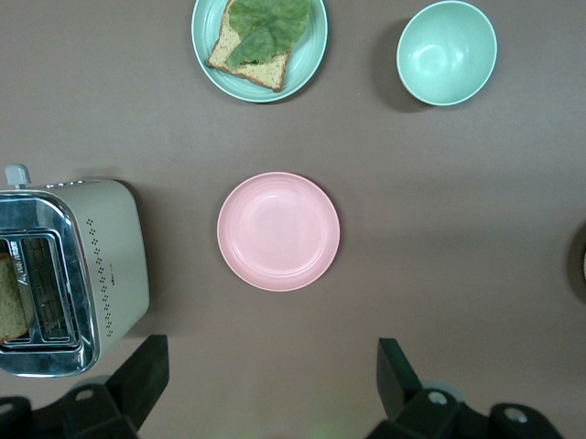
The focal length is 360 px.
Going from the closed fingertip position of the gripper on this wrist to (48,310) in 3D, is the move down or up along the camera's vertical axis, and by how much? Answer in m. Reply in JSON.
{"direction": "down", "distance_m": 0.051}

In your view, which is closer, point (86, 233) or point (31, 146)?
point (86, 233)

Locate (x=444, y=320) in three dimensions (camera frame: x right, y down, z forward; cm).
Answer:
(25.9, 16.9, 61.5)

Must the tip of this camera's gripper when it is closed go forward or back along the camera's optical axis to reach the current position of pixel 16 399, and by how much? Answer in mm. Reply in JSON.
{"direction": "back", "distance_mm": 56}

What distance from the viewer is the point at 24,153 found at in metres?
0.584

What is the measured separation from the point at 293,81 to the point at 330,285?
13.25 inches

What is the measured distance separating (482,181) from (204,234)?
46.3cm

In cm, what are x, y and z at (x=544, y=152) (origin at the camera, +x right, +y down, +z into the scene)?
(39.1, -11.2, 55.3)

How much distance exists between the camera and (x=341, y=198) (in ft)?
1.906

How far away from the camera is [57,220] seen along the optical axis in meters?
0.421

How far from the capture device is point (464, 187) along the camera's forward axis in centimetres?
56.9

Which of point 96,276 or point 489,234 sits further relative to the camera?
point 489,234

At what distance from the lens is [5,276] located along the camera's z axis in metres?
0.434

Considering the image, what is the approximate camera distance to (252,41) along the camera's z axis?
1.641 ft

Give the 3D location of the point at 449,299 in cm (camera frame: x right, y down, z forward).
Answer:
(26.3, 13.1, 60.7)

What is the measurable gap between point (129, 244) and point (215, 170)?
17.7 centimetres

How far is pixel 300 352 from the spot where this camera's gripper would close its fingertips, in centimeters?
50.5

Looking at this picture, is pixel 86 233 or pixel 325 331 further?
pixel 325 331

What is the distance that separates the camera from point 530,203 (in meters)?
0.570

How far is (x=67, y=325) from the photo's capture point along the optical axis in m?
0.452

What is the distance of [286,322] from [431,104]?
1.390ft

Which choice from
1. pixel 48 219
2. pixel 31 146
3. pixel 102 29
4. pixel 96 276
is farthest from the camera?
pixel 31 146

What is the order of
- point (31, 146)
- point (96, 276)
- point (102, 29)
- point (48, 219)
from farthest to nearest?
point (31, 146)
point (102, 29)
point (96, 276)
point (48, 219)

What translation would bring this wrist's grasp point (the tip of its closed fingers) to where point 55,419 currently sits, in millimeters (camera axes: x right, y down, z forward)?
(-58, -7, -64)

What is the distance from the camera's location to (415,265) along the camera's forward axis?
598 mm

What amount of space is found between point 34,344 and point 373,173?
534 mm

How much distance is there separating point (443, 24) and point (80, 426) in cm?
59.1
